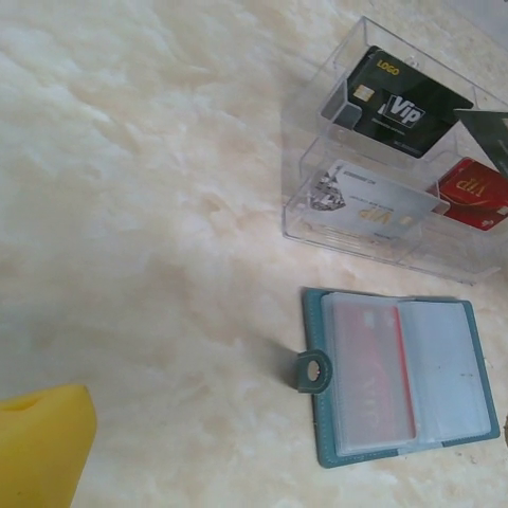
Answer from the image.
Sweeping across the image from its left edge, which of the red card located at [482, 196] or the grey VIP card located at [352, 200] would the gripper draw level with first?
[a] the red card
[b] the grey VIP card
b
Tapping the red card located at [482, 196] on its left edge sends it which way, toward the centre or away from the centre of the image?
[a] toward the centre
[b] away from the centre
b
